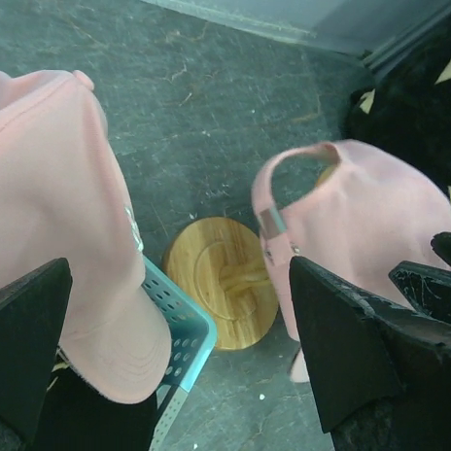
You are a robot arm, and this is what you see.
**Question:** In the wrist camera image, does the basket seen at 191,325 need to be moved right or left to be at the pink cap seen at 373,217? Answer in JSON.
**Answer:** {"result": "right"}

**Question:** Starting from the pink cap seen at 373,217, which way in the image do you go to reach the basket seen at 191,325: up or down? Answer in JSON.
**Answer:** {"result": "down"}

